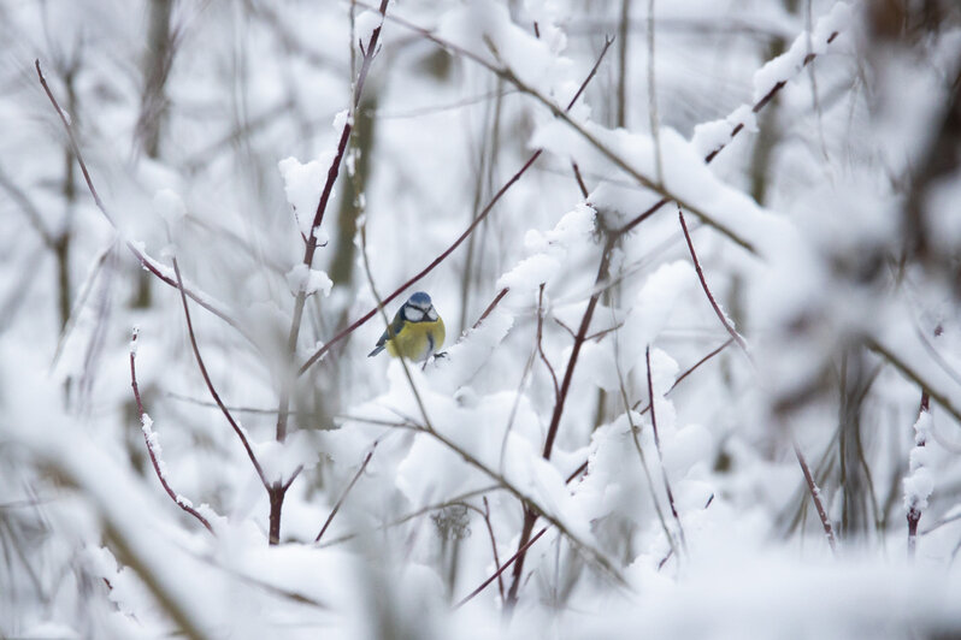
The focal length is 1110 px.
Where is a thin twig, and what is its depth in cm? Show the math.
Pixel: (457, 241)
Edge pixels: (301, 374), (608, 42)
Size in pixels = √((608 − 301)² + (374 − 42)²) = 452 px
True size ≈ 44.6 cm
Distance = focal length × true size / size in pixels = 1110 × 44.6 / 452 = 109.5 cm
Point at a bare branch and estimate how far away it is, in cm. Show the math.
Pixel: (210, 383)
Edge pixels: (174, 260), (265, 486)
Size in pixels = √((265 − 174)² + (486 − 260)²) = 244 px
True size ≈ 25.8 cm
Distance = focal length × true size / size in pixels = 1110 × 25.8 / 244 = 117.4 cm
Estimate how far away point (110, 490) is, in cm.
78.2
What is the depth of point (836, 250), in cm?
85.6
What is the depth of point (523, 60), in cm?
109.1
